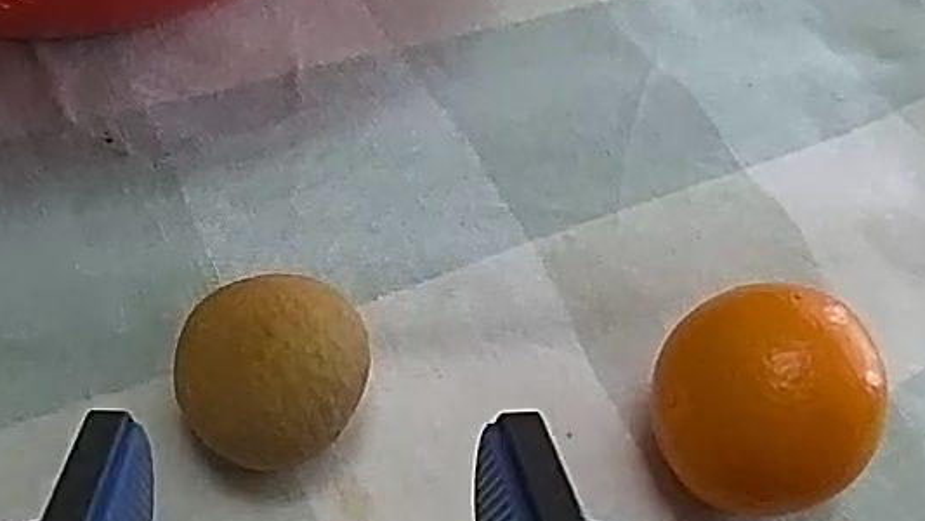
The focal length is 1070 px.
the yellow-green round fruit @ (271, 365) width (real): 3 cm
